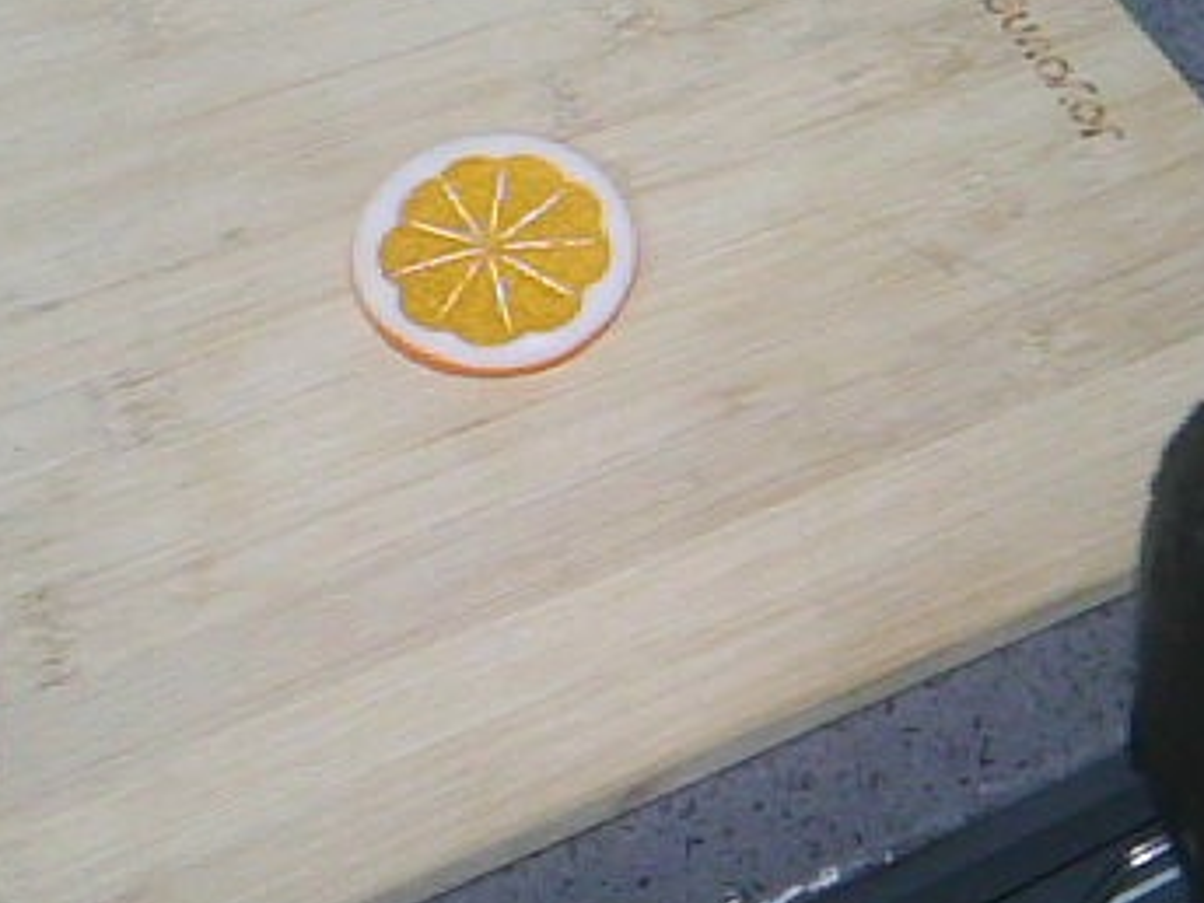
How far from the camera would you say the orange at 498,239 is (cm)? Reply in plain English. From the lens, the orange at 498,239 is about 34.3 cm away.
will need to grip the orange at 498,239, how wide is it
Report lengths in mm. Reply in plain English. From the image, the width of the orange at 498,239 is estimated at 56 mm.
